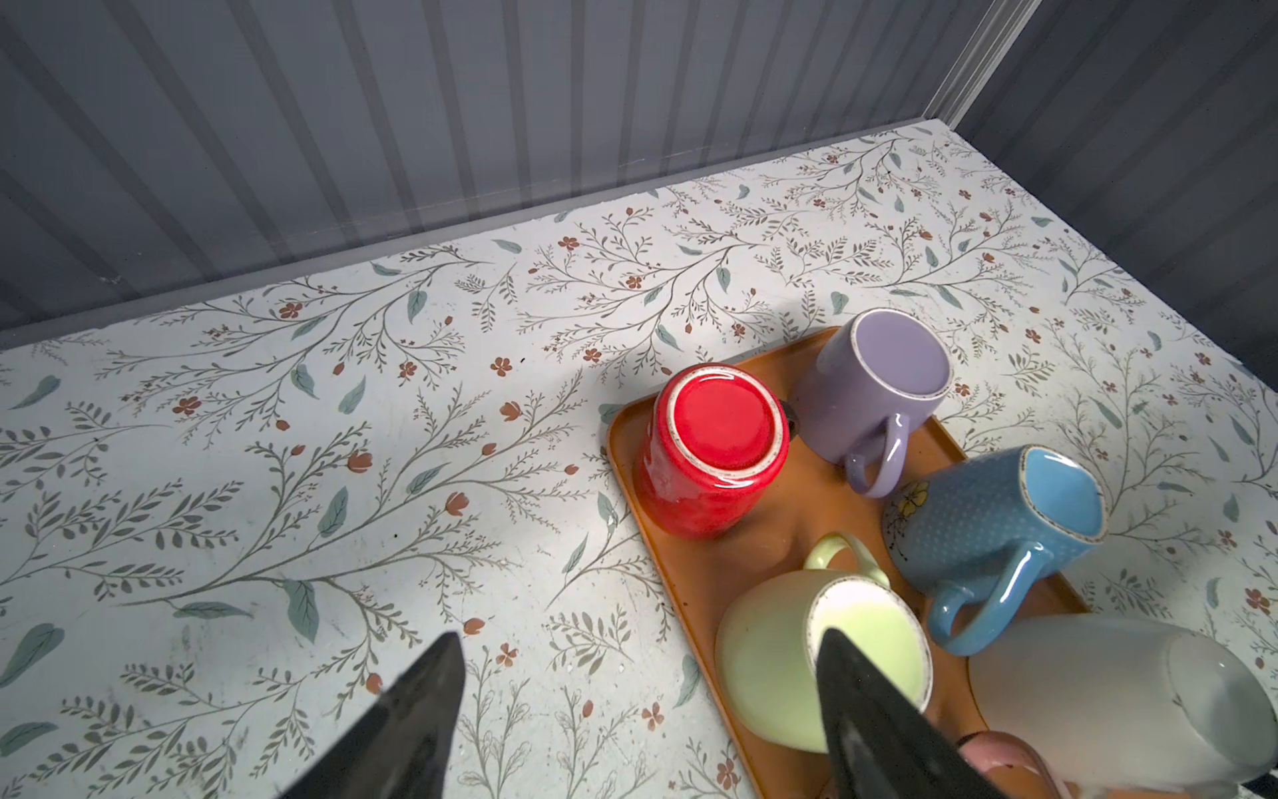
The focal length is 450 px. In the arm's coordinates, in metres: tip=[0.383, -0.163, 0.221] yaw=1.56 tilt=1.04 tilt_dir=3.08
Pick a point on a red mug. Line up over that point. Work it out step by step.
Red mug: pixel (712, 456)
Spot straight below the gripper: (603, 694)
Gap right in the image ≈ 0.054 m
Gap up in the image ≈ 0.104 m
Image right, in the arm's axes = (cos(yaw), sin(yaw)) = (cos(1.56), sin(1.56)) = (0.011, 1.000)
Image up, in the arm's axes = (-sin(yaw), cos(yaw)) = (-1.000, 0.011)
Move = gap right × image right + gap up × image up = 0.054 × (0.011, 1.000) + 0.104 × (-1.000, 0.011) = (-0.103, 0.055) m
New position = tip + move = (0.383, -0.163) + (-0.103, 0.055) = (0.280, -0.108) m
Length of the move = √((-0.103)² + 0.055²) = 0.117 m
Already lined up (within 0.02 m)? 0.117 ≥ 0.02, so no
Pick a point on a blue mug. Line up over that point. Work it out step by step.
Blue mug: pixel (987, 525)
Spot straight below the gripper: (603, 694)
Gap right in the image ≈ 0.215 m
Gap up in the image ≈ 0.074 m
Image right, in the arm's axes = (cos(yaw), sin(yaw)) = (cos(1.56), sin(1.56)) = (0.011, 1.000)
Image up, in the arm's axes = (-sin(yaw), cos(yaw)) = (-1.000, 0.011)
Move = gap right × image right + gap up × image up = 0.215 × (0.011, 1.000) + 0.074 × (-1.000, 0.011) = (-0.072, 0.216) m
New position = tip + move = (0.383, -0.163) + (-0.072, 0.216) = (0.311, 0.053) m
Length of the move = √((-0.072)² + 0.216²) = 0.228 m
Already lined up (within 0.02 m)? 0.228 ≥ 0.02, so no
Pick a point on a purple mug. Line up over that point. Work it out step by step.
Purple mug: pixel (872, 389)
Spot straight below the gripper: (603, 694)
Gap right in the image ≈ 0.167 m
Gap up in the image ≈ 0.156 m
Image right, in the arm's axes = (cos(yaw), sin(yaw)) = (cos(1.56), sin(1.56)) = (0.011, 1.000)
Image up, in the arm's axes = (-sin(yaw), cos(yaw)) = (-1.000, 0.011)
Move = gap right × image right + gap up × image up = 0.167 × (0.011, 1.000) + 0.156 × (-1.000, 0.011) = (-0.154, 0.169) m
New position = tip + move = (0.383, -0.163) + (-0.154, 0.169) = (0.229, 0.006) m
Length of the move = √((-0.154)² + 0.169²) = 0.229 m
Already lined up (within 0.02 m)? 0.229 ≥ 0.02, so no
